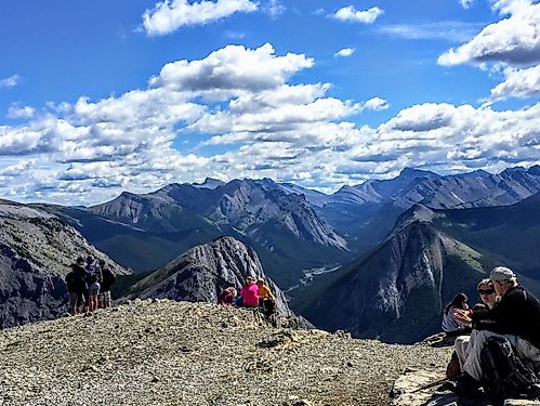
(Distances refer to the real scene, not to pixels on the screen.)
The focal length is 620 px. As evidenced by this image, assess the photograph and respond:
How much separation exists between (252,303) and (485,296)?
19.1 metres

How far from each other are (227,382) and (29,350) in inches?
443

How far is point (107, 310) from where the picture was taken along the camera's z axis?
3770 centimetres

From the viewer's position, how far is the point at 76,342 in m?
29.8

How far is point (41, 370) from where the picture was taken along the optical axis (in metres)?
25.8

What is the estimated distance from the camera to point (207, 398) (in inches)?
837

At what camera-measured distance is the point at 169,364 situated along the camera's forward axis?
26298mm

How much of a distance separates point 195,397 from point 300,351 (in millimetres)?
7401

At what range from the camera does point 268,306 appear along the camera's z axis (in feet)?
113

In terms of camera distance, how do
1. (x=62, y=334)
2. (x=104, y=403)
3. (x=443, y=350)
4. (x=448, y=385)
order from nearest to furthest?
1. (x=448, y=385)
2. (x=104, y=403)
3. (x=443, y=350)
4. (x=62, y=334)

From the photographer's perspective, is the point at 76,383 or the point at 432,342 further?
the point at 432,342

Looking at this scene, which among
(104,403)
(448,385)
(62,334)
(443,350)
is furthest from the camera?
(62,334)

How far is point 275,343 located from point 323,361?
139 inches

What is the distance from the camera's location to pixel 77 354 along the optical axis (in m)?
28.0

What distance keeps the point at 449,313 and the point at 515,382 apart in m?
13.4

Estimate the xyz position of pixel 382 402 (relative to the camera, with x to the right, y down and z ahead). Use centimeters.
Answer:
(335, 595, 1836)

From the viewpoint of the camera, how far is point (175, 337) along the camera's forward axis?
99.5ft

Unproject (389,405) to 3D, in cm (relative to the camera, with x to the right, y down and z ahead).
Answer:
(344, 587, 1781)

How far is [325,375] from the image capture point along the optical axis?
2323 cm

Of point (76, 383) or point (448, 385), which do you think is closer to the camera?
point (448, 385)

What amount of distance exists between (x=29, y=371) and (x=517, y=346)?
19.2 metres

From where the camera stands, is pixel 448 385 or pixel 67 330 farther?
pixel 67 330

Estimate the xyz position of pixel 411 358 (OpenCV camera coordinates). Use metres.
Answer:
(5.89, 6.51, 25.59)
